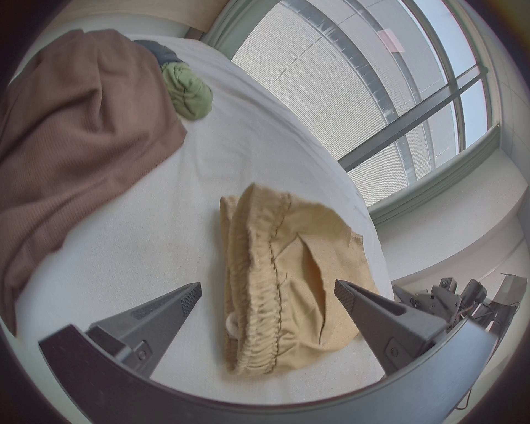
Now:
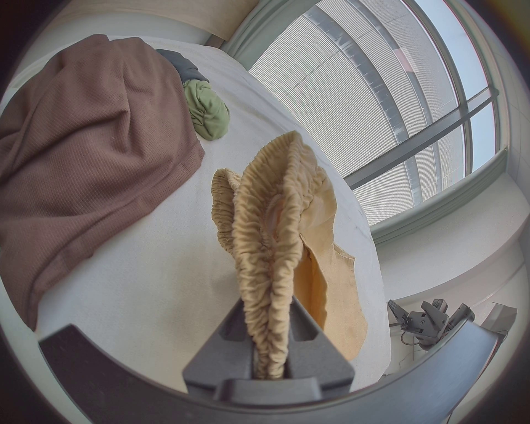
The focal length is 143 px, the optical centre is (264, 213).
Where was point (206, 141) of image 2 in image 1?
[188, 120]
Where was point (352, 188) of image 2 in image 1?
[346, 170]
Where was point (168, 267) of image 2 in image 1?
[147, 255]
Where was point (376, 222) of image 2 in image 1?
[373, 202]
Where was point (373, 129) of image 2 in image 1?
[363, 109]
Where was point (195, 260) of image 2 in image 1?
[180, 246]
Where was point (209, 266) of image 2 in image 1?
[198, 251]
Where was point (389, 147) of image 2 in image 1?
[379, 128]
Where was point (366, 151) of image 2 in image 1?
[357, 132]
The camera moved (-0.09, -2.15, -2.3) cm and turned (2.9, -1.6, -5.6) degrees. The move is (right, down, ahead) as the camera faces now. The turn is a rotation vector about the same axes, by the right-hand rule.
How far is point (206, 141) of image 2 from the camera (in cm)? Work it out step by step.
Match in image 1: (188, 120)
Lens distortion: too large to triangulate
Depth by eye ≈ 21.1 cm
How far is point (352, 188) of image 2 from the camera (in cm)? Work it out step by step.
Match in image 1: (346, 170)
Lens distortion: too large to triangulate
Depth by eye ≈ 129.1 cm
